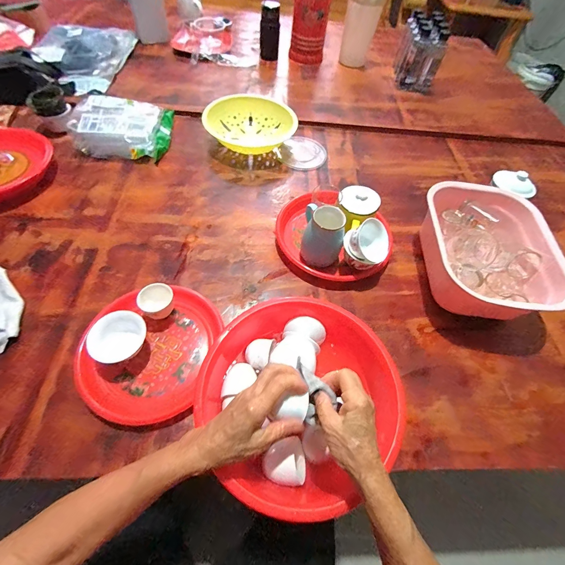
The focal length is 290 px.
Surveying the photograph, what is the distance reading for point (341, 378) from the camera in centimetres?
35.3

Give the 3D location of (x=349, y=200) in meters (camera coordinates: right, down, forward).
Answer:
(0.140, -0.171, 0.608)

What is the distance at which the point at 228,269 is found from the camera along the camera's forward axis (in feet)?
1.966

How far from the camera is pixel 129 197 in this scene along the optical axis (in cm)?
68.3

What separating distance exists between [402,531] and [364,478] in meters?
0.050

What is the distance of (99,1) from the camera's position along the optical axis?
1218 millimetres

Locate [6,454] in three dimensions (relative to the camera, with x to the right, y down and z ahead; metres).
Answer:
(-0.393, 0.245, 0.415)

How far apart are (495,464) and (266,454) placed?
0.351m

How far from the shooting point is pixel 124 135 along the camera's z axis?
0.722 meters

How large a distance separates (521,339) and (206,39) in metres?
1.368

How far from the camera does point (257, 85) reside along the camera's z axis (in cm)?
101.5

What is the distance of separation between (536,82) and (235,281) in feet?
8.182

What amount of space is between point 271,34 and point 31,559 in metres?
1.375

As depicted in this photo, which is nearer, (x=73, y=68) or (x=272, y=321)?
(x=272, y=321)

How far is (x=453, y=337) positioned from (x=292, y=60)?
1.123 metres

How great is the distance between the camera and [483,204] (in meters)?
0.608

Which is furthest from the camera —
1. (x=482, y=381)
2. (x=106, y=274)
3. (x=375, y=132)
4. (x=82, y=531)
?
(x=375, y=132)

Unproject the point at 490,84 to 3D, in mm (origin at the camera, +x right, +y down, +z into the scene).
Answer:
(784, -744, 1098)

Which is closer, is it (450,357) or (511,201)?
(450,357)

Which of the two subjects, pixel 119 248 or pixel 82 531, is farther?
pixel 119 248

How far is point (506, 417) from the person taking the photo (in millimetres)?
484

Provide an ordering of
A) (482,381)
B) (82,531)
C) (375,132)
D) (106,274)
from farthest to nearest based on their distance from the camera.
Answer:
(375,132) → (106,274) → (482,381) → (82,531)

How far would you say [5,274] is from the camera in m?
0.532
